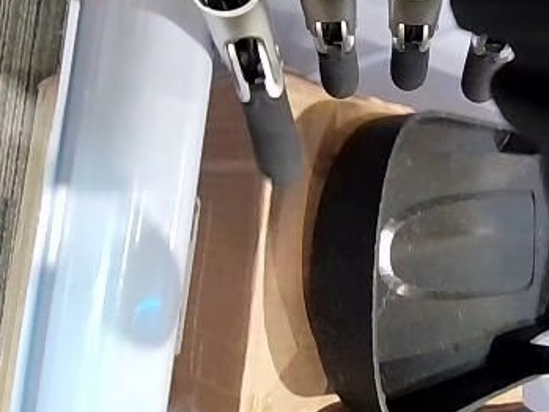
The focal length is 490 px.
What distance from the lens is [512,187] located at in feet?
1.081

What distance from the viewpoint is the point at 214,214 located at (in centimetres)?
23.1

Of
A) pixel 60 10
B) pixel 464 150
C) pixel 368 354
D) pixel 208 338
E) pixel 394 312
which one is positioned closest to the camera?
pixel 368 354

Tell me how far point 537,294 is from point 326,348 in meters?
0.218

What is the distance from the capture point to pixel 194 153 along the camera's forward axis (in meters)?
0.118

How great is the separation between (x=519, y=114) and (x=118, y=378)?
9.6 centimetres

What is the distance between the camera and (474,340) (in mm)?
296

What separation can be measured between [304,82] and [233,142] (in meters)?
0.041

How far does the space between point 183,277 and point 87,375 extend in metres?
0.027

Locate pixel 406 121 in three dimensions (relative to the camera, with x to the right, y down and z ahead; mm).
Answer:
(55, -35, 198)

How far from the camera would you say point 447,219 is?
0.942ft

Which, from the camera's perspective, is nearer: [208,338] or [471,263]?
[208,338]

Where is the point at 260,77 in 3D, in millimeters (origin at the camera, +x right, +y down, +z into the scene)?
(-3, -34, 131)

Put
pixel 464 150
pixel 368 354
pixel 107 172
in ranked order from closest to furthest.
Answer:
pixel 107 172
pixel 368 354
pixel 464 150

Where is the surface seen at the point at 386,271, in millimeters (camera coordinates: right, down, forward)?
(59, 34, 253)

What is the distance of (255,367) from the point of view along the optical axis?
21.4 centimetres

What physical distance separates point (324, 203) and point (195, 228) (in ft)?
0.215

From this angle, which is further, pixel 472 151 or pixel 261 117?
pixel 472 151

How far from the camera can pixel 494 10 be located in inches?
2.20

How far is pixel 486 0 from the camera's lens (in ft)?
0.185

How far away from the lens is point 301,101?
216 millimetres

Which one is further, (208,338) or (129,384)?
(208,338)

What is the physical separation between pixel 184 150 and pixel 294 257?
0.114 meters
